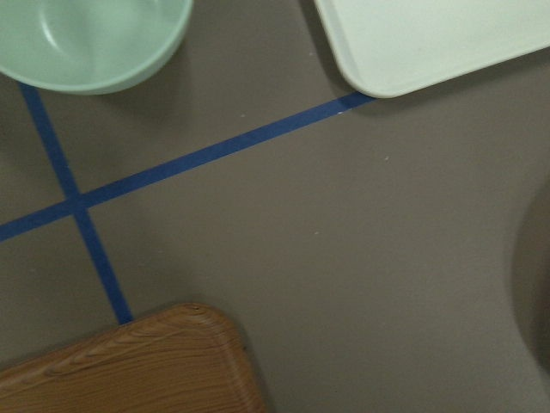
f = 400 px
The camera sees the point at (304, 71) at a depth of 10.9 inches.
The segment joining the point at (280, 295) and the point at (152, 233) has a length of 3.8 inches.
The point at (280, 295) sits 10.8 inches from the camera.
